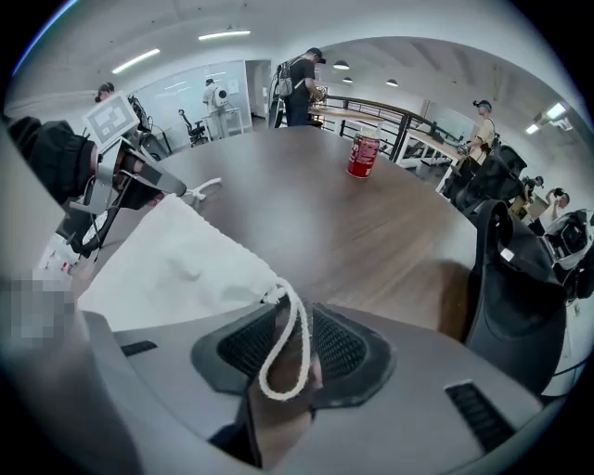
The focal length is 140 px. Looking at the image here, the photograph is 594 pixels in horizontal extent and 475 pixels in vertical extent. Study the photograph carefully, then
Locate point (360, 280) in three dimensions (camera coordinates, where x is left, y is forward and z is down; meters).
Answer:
(-0.068, 0.134, 0.047)

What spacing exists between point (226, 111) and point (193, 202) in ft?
12.70

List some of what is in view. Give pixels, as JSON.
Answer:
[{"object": "bag", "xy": [175, 270]}]

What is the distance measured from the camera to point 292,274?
0.14 m

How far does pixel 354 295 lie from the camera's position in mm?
124

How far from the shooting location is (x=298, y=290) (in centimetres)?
12.9

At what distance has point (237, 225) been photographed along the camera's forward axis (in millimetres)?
182

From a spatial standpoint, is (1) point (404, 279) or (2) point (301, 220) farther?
(2) point (301, 220)

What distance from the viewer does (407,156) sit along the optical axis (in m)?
2.23

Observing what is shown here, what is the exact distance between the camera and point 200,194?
22.1 centimetres

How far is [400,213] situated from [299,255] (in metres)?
0.19

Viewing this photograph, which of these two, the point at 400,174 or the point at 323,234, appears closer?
the point at 323,234

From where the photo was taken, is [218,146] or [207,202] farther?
[218,146]

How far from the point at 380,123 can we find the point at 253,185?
2433 millimetres

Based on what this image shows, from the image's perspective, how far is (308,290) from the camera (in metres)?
0.13

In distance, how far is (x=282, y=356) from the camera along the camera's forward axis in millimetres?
94

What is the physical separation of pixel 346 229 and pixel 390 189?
0.17 meters

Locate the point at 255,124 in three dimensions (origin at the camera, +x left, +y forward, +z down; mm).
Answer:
(1442, 4278, -4066)
